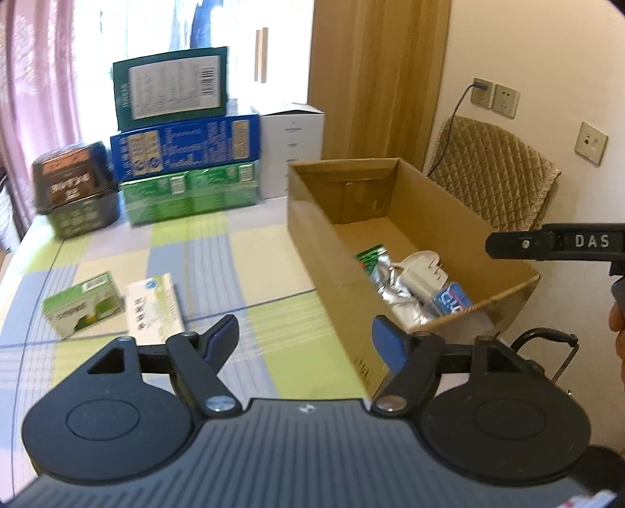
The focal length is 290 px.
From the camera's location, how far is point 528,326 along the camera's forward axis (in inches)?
27.16

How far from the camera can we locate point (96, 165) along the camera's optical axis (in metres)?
0.410

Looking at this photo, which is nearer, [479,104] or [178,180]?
[178,180]

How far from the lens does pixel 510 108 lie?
0.605m

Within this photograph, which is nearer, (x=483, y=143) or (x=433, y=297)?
(x=433, y=297)

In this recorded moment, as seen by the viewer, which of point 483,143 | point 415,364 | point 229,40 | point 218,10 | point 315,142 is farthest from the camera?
point 218,10

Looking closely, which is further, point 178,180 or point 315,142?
point 315,142

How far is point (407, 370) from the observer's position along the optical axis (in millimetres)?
75

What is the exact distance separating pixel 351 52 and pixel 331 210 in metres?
0.470

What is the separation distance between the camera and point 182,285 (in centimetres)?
39.1

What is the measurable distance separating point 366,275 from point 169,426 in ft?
0.689

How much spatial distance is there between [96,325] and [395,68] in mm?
926

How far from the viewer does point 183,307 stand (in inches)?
14.23

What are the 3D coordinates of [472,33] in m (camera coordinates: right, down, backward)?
(0.512, -0.669, -0.607)

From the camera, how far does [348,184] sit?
1.593 feet

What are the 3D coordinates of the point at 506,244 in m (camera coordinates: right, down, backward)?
(0.119, -0.003, -0.145)

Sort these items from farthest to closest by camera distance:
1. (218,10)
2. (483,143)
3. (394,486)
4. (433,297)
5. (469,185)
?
(218,10)
(469,185)
(483,143)
(433,297)
(394,486)

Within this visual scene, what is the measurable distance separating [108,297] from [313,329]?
0.271 m

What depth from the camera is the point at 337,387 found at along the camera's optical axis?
290 millimetres

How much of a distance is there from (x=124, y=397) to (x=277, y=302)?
33.3 cm

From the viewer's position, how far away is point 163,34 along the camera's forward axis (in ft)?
4.143

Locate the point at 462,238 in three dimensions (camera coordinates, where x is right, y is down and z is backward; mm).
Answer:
(224, -17, -380)

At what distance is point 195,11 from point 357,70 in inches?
63.32
